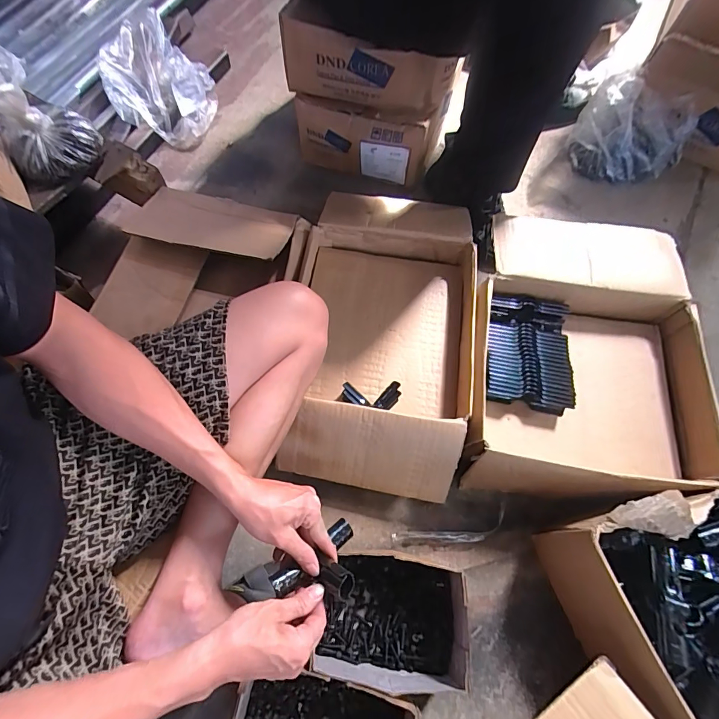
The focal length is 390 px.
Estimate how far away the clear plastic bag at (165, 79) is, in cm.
90.1
